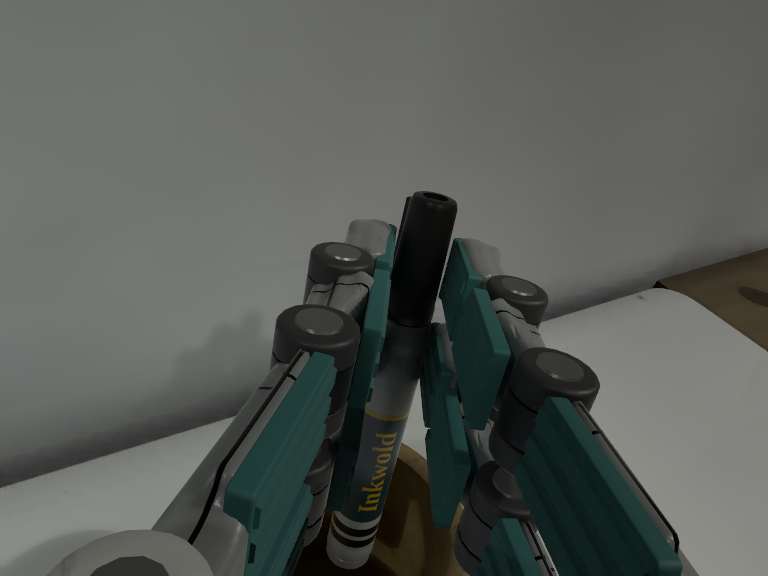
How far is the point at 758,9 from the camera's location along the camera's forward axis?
40.8cm

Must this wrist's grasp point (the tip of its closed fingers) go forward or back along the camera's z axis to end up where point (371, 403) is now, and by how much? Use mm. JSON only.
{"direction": "forward", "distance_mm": 21}

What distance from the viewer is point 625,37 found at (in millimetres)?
353

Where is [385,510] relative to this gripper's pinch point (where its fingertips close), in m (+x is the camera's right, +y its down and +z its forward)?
(-0.006, 0.086, 0.094)

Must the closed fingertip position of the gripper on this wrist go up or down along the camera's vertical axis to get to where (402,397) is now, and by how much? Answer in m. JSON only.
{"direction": "down", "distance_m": 0.021}

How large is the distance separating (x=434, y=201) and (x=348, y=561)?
13.5 centimetres

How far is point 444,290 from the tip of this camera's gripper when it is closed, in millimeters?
17

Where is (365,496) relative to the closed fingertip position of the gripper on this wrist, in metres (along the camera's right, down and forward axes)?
(-0.013, 0.057, 0.036)

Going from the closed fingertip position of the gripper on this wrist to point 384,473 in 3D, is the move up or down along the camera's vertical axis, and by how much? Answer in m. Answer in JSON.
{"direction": "down", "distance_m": 0.049}

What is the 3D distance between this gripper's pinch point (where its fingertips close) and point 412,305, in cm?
1.0

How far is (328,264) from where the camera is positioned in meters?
0.120

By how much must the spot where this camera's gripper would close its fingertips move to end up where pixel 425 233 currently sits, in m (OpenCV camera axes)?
(0.004, -0.027, -0.002)

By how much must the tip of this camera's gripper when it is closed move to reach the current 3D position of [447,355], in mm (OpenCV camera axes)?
(11, 6, 2)

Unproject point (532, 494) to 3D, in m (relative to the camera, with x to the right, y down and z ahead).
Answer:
(0.024, 0.034, 0.090)

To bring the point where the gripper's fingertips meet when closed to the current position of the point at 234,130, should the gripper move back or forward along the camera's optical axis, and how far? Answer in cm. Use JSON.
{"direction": "forward", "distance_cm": 10.7}

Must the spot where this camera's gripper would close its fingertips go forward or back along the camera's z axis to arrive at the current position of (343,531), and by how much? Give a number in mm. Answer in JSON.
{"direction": "forward", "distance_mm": 44}

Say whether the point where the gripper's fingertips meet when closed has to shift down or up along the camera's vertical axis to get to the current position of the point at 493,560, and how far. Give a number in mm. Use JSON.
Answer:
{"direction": "down", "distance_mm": 38}

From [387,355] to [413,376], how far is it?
1.1 centimetres

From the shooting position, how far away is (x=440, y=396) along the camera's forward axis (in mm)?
137
